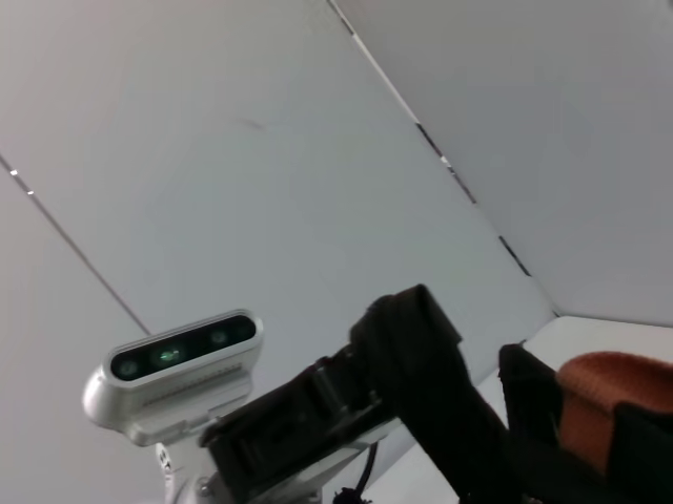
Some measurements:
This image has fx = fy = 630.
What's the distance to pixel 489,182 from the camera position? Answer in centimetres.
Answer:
72.2
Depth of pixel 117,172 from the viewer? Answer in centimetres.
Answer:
69.8
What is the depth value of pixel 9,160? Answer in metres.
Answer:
0.676
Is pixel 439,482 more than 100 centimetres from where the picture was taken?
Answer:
No
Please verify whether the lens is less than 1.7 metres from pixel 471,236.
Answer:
Yes
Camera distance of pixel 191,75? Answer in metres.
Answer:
0.714
